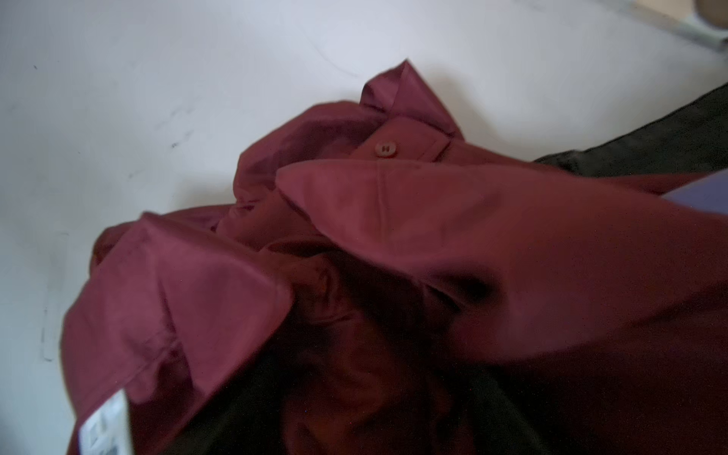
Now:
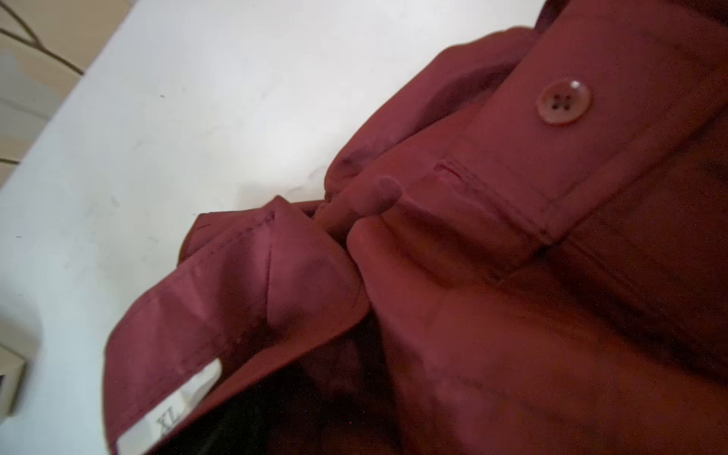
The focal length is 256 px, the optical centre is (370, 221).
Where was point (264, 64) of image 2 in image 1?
[135, 41]
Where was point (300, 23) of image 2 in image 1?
[163, 13]
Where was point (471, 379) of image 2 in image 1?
moved
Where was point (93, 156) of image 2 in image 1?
out of view
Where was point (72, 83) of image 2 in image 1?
out of view
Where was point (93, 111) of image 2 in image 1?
out of view
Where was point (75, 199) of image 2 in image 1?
out of view
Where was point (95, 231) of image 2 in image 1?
out of view
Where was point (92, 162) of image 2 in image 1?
out of view
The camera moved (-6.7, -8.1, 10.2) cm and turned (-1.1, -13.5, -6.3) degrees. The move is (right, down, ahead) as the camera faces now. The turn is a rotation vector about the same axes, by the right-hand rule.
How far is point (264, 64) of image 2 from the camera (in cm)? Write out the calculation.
Match in image 1: (135, 41)
Lens distortion: small, but non-square pixels can throw off triangulation
Estimated depth ~ 17.7 cm
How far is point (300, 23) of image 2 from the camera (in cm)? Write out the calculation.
Match in image 1: (163, 13)
Lens distortion: small, but non-square pixels can throw off triangulation
Estimated depth ~ 17.4 cm
